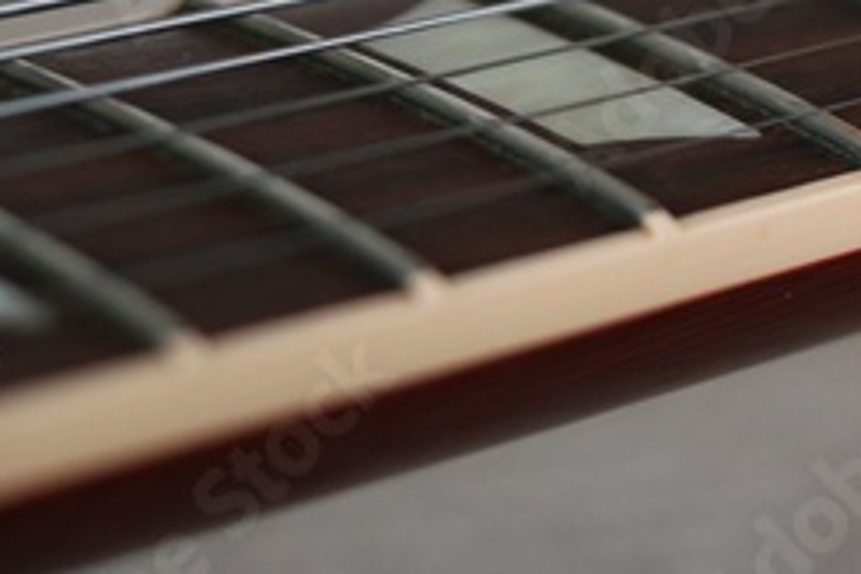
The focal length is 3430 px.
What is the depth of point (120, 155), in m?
0.271
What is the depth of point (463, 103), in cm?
28.9
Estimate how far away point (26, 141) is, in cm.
27.2
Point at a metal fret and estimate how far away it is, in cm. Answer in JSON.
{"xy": [239, 173], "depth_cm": 27.0}
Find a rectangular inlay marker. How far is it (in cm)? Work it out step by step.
Pixel: (551, 78)
Edge pixels: (393, 22), (757, 134)
Size in pixels = √((757 - 393)² + (134 - 22)²) = 381 px
True size ≈ 3.3 cm
Distance = focal length × true size / size in pixels = 3430 × 3.3 / 381 = 29.7 cm
